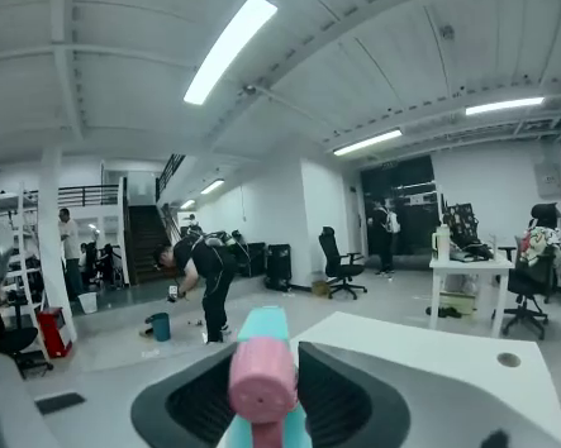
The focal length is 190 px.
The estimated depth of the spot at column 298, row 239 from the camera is 12.2 ft.
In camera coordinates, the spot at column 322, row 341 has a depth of 1.6 ft.
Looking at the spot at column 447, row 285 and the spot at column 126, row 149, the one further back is the spot at column 126, row 149.
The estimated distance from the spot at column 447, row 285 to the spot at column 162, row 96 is 14.2 ft.
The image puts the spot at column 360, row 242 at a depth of 16.0 ft.
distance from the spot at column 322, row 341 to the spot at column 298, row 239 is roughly 10.6 ft
